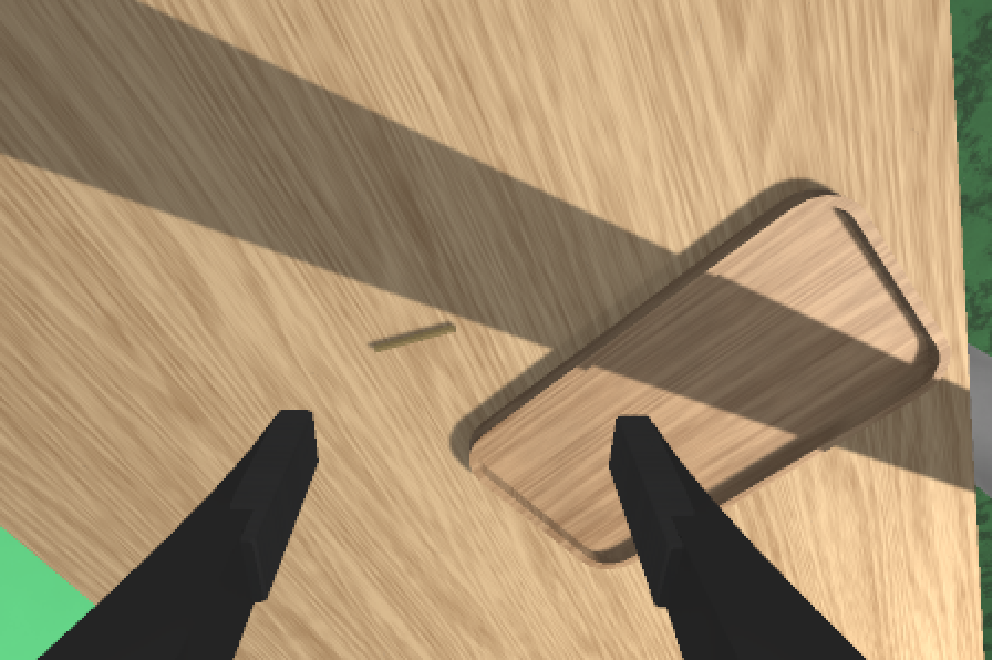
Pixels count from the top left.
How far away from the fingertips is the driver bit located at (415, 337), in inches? About 7.4 inches
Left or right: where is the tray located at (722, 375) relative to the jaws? Right
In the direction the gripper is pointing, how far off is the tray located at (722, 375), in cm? About 17.7 centimetres
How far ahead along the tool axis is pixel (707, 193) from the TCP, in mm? About 177 millimetres
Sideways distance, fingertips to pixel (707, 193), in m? 0.128 metres to the right
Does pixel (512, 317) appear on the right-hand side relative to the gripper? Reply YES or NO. YES
